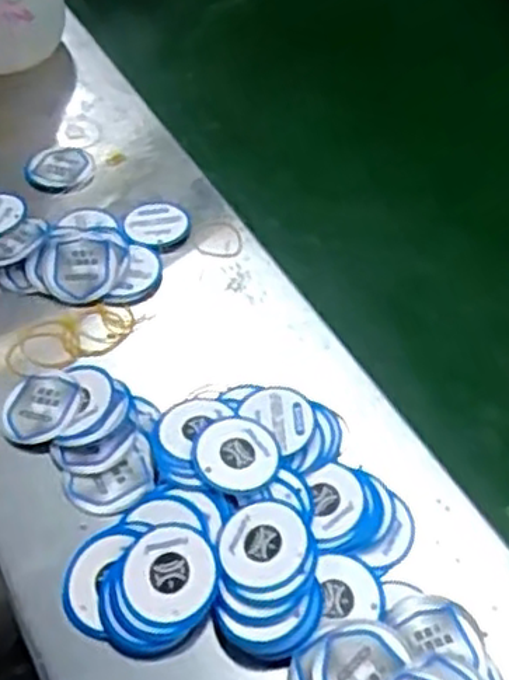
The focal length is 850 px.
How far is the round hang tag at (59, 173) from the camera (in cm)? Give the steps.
Endpoints: (24, 172), (94, 168)
Physical span ≈ 5.3 cm
Apparent span = √((94 − 24)² + (172 − 168)²) = 70 px
Depth = focal length × physical span ÷ apparent span = 850 × 5.3 ÷ 70 = 64.4 cm
